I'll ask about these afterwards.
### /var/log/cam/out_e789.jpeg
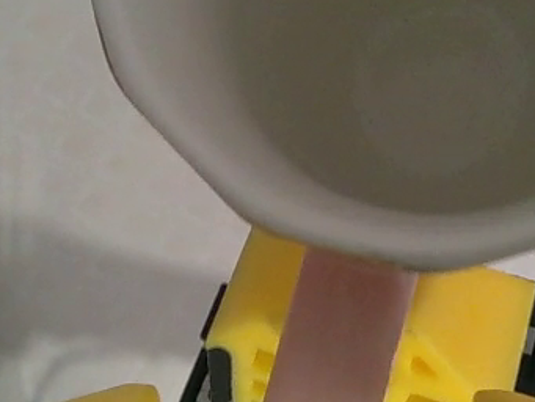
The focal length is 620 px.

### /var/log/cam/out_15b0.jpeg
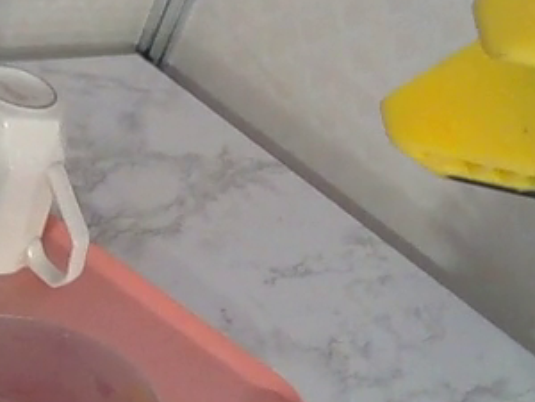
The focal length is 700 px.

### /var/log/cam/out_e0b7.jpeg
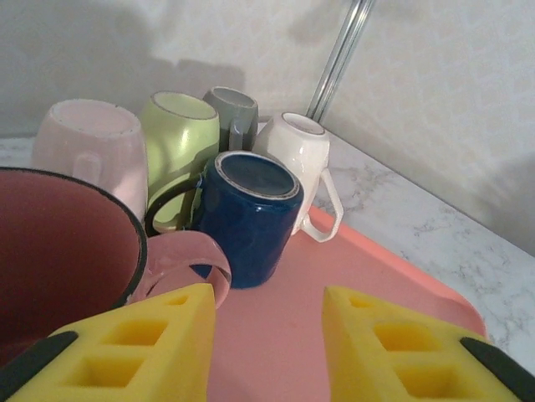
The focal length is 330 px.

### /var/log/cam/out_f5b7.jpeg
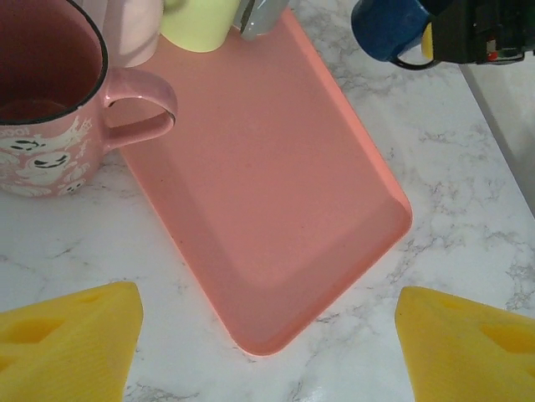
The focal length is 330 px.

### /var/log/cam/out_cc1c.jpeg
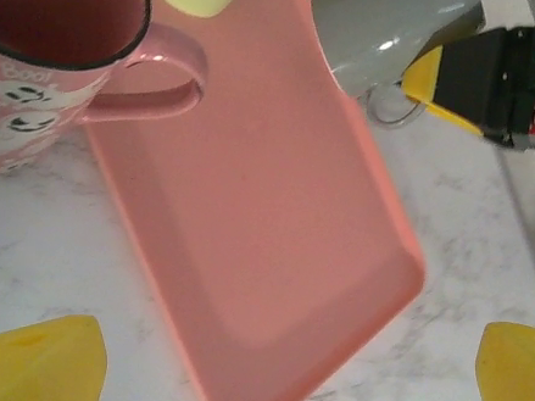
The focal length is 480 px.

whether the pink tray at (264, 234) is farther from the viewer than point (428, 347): no
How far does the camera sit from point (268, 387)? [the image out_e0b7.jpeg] 20.9 centimeters
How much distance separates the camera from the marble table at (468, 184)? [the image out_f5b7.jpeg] 48.9 centimeters
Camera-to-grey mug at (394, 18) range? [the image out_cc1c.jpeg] 29.3 centimeters
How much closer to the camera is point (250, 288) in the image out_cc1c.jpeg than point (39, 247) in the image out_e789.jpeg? 34.6 centimeters
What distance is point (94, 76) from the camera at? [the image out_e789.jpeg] 67.4 centimeters
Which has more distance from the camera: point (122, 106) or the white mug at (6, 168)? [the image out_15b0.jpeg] point (122, 106)
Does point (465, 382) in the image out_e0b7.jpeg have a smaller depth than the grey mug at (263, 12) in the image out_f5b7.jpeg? yes
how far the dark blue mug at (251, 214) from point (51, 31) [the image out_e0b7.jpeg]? 30.0 centimeters
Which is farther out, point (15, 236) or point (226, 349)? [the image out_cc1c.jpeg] point (226, 349)
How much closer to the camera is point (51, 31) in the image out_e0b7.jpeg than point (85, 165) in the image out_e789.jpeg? 33.9 centimeters
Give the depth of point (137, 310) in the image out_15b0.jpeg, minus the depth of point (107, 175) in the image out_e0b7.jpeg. 25.3 centimeters
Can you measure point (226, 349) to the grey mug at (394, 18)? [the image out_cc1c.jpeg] 23.3 centimeters
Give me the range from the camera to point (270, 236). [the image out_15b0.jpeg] 62.3 centimeters
